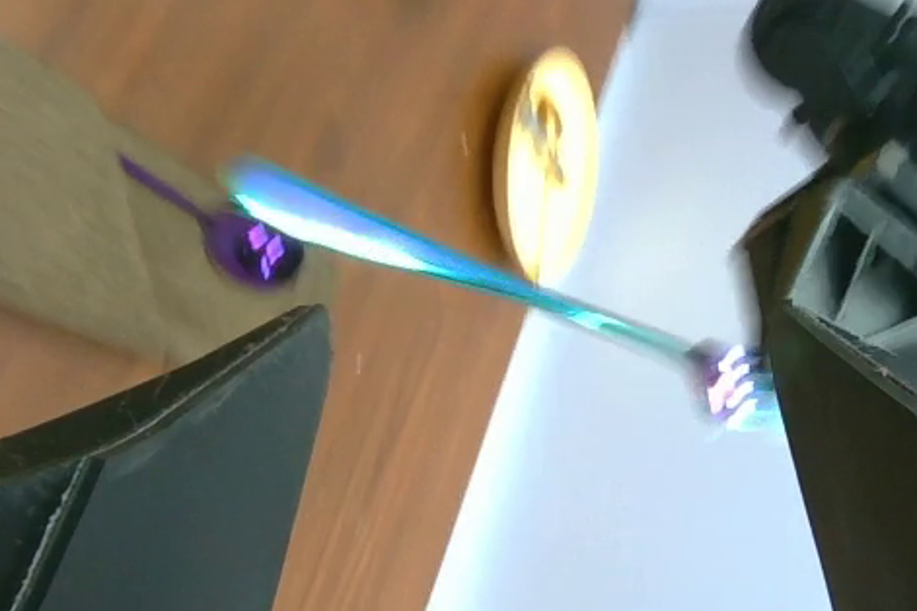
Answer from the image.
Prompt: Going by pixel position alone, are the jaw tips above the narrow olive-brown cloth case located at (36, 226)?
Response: no

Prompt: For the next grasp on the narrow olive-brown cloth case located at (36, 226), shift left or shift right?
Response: left

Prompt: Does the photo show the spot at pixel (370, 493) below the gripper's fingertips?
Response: yes

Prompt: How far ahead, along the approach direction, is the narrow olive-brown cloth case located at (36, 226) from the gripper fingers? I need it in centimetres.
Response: 9.3 centimetres

